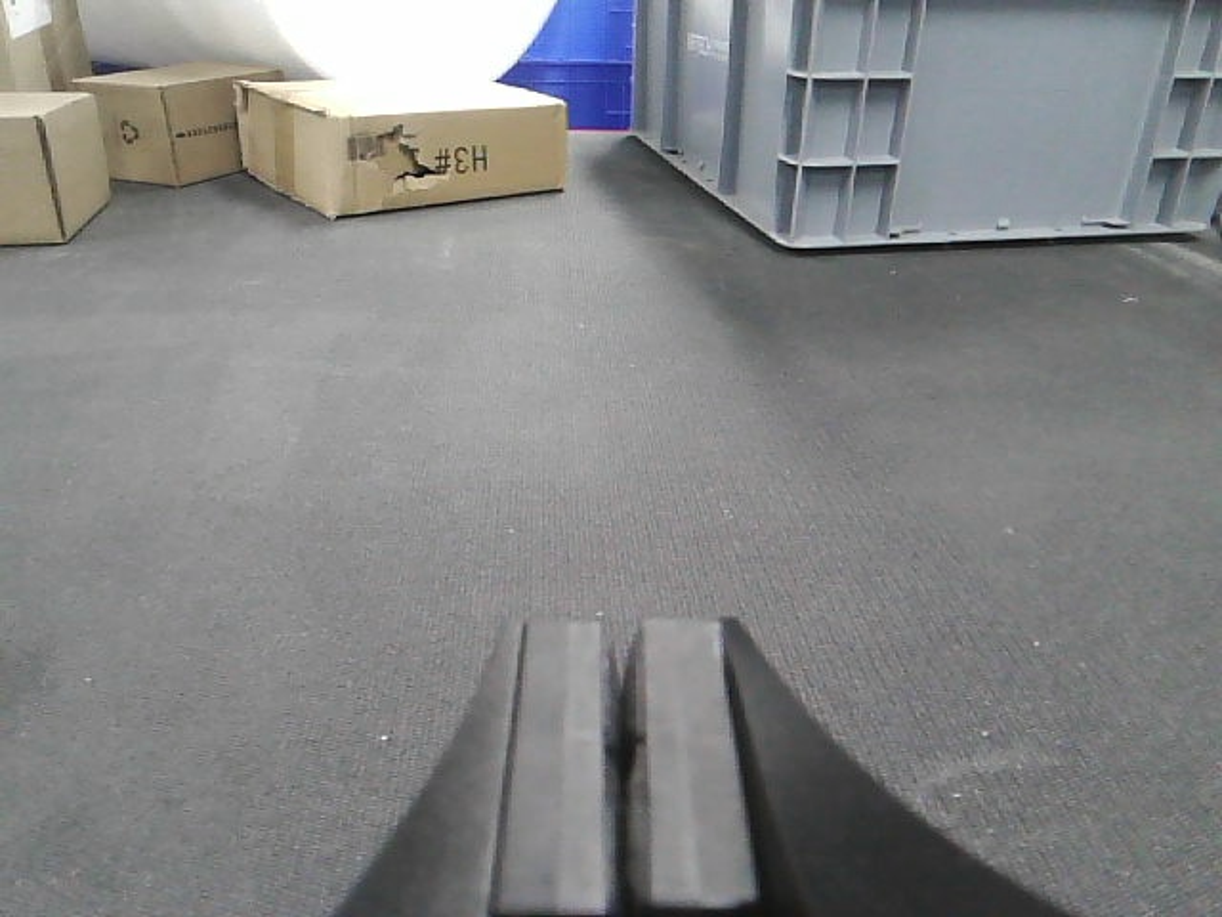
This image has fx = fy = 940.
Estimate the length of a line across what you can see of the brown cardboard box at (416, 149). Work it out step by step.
Actual size ~ 32.5 cm
Edge pixels: (243, 149), (566, 149)
Apparent size = 566 - 243 = 323 px
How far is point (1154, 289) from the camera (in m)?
0.681
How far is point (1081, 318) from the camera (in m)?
0.628
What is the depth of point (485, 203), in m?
0.892
